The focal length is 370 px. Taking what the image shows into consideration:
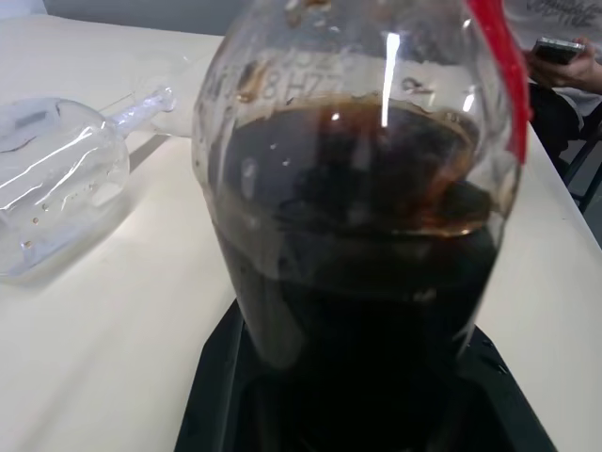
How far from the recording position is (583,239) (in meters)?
0.222

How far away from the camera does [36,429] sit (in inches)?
4.95

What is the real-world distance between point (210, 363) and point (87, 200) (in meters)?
0.149

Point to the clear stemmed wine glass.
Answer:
[57, 179]

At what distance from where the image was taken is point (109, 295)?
0.571 feet

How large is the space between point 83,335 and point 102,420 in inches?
1.62

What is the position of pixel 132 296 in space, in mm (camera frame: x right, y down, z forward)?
(-79, 33, 174)

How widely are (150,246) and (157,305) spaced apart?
4.3cm

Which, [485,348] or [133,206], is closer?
[485,348]

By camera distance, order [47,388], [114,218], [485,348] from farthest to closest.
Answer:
[114,218], [47,388], [485,348]

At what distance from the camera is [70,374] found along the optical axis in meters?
0.142

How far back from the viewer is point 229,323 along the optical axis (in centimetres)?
7.4

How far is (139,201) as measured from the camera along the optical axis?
229mm

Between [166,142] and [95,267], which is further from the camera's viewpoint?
[166,142]

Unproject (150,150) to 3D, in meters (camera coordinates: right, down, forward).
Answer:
(-0.109, -0.055, 0.267)

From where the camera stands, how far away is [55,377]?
0.141 meters

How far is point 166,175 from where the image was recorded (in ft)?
0.806

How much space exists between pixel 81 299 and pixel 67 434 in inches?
2.49
